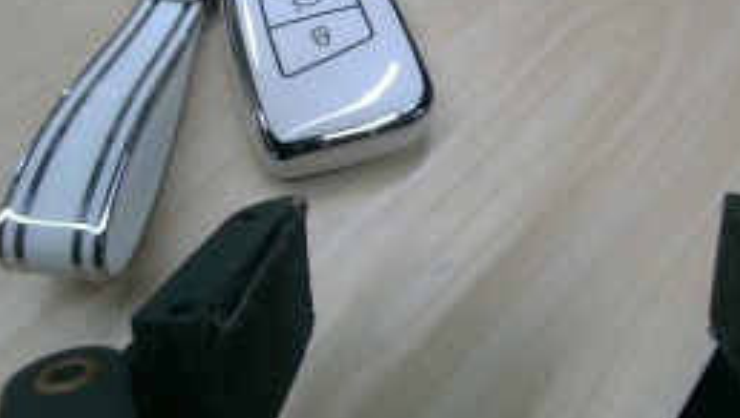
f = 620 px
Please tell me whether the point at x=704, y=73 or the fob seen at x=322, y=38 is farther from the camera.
The point at x=704, y=73.
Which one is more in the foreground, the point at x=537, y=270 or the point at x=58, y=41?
The point at x=537, y=270.
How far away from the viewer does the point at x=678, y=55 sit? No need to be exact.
166 millimeters.
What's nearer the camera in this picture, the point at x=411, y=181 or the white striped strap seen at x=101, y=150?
The white striped strap seen at x=101, y=150.
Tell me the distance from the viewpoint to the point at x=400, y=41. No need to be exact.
141 millimeters.
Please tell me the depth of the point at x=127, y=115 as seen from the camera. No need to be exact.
128 millimeters.
